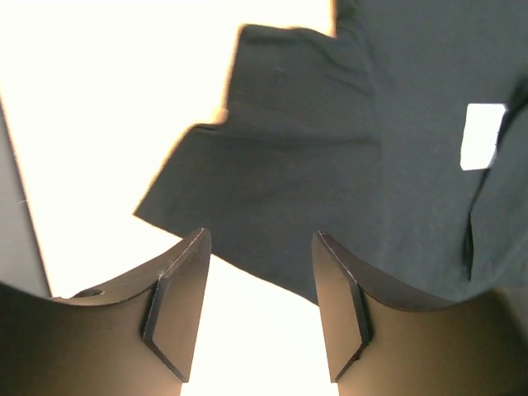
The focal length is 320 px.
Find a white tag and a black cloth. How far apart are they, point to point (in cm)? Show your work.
White tag: pixel (483, 115), depth ≈ 25.9 cm
Black cloth: pixel (338, 142), depth ≈ 22.7 cm
Offset in the image plane ≈ 12.8 cm
Depth offset = 25.9 - 22.7 = 3.2 cm
Distance = √(offset in the image plane² + depth offset²) = √(12.8² + 3.2²) = 13.2 cm
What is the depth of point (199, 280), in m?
0.122
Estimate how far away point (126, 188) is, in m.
0.194
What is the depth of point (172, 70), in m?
0.184
